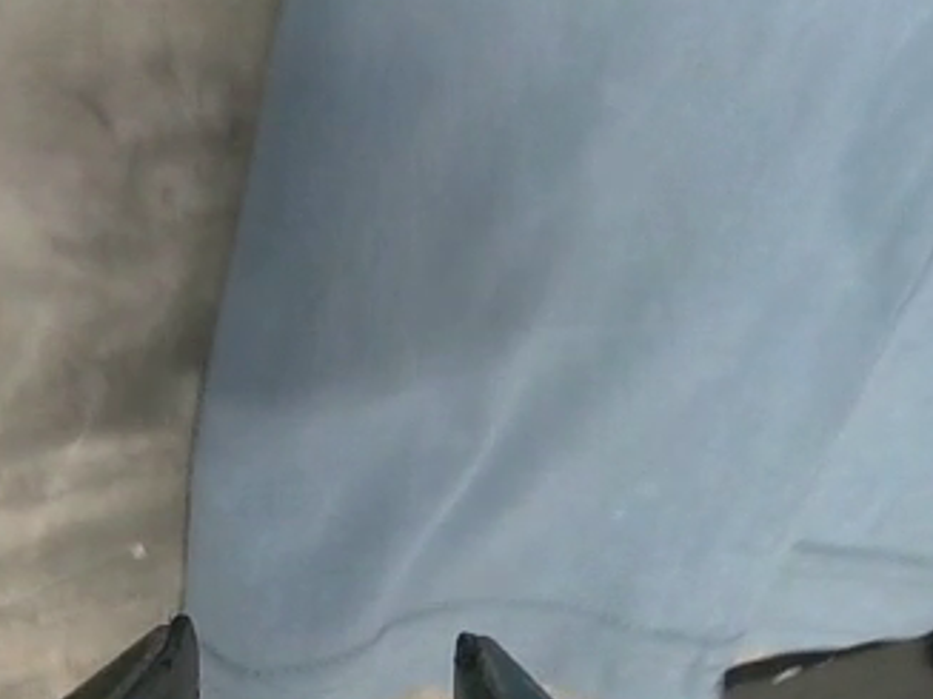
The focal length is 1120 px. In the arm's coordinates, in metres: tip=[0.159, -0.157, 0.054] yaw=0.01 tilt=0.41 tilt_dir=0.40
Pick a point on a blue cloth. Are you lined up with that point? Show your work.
Blue cloth: at (686, 235)
Spot straight below the gripper: (224, 448)
Offset right in the picture ~ 0.082 m
Offset up in the picture ~ 0.024 m
Picture right, in the arm's axes = (cos(yaw), sin(yaw)) = (cos(0.01), sin(0.01)) = (1.000, 0.010)
Picture up, in the arm's axes = (-sin(yaw), cos(yaw)) = (-0.010, 1.000)
Move = offset right * picture right + offset up * picture up = 0.082 * (1.000, 0.010) + 0.024 * (-0.010, 1.000) = (0.082, 0.025) m
New position = tip + move = (0.159, -0.157) + (0.082, 0.025) = (0.241, -0.132) m
Length of the move = sqrt(0.082**2 + 0.025**2) = 0.086 m
Lined up (within 0.02 m)? 0.086 >= 0.02, so no
